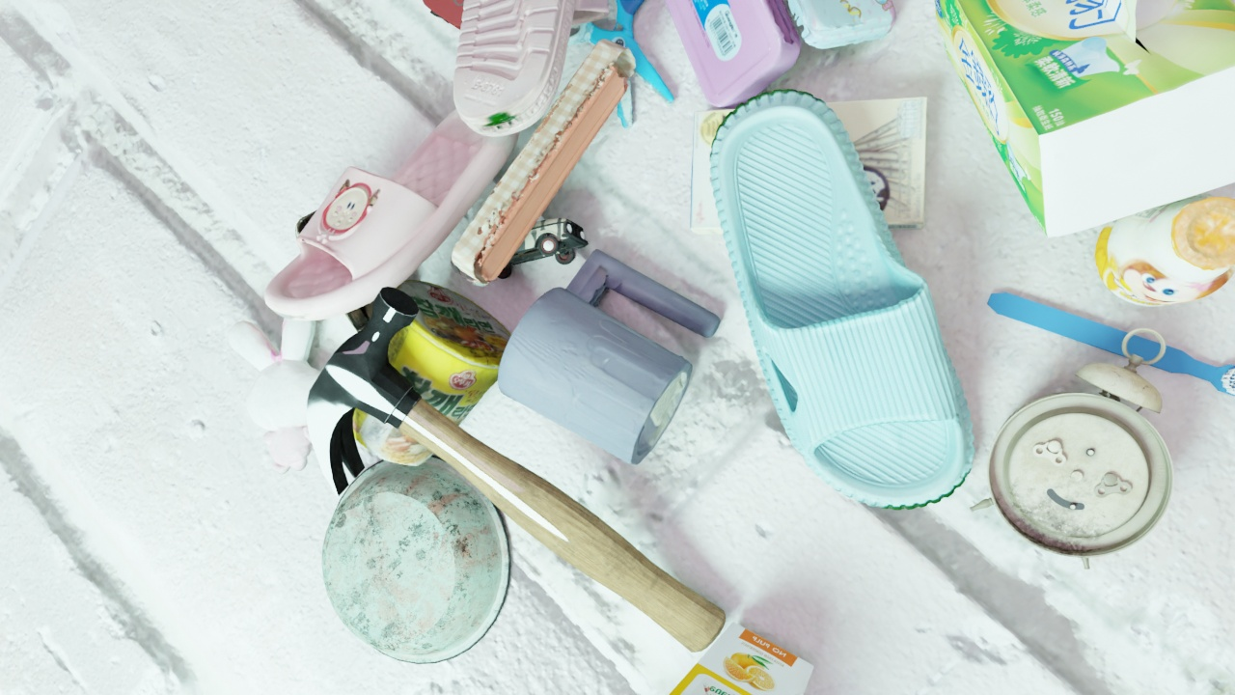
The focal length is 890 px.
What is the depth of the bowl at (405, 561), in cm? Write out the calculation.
Edges: (427, 460), (426, 663)
True span: about 15.0 cm
Span in pixels = sqrt((427 - 426)^2 + (663 - 460)^2) = 203 px
Depth = focal length * true span / span in pixels = 890 * 15.0 / 203 = 65.8 cm
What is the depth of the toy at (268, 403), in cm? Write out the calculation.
Edges: (285, 319), (297, 470)
True span: about 11.9 cm
Span in pixels = sqrt((297 - 285)^2 + (470 - 319)^2) = 151 px
Depth = focal length * true span / span in pixels = 890 * 11.9 / 151 = 70.1 cm
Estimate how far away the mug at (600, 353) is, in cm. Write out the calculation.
Edges: (520, 319), (679, 407)
True span: about 12.3 cm
Span in pixels = sqrt((679 - 520)^2 + (407 - 319)^2) = 182 px
Depth = focal length * true span / span in pixels = 890 * 12.3 / 182 = 60.1 cm
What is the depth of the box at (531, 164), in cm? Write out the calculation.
Edges: (623, 47), (466, 277)
True span: about 18.6 cm
Span in pixels = sqrt((623 - 466)^2 + (277 - 47)^2) = 278 px
Depth = focal length * true span / span in pixels = 890 * 18.6 / 278 = 59.5 cm
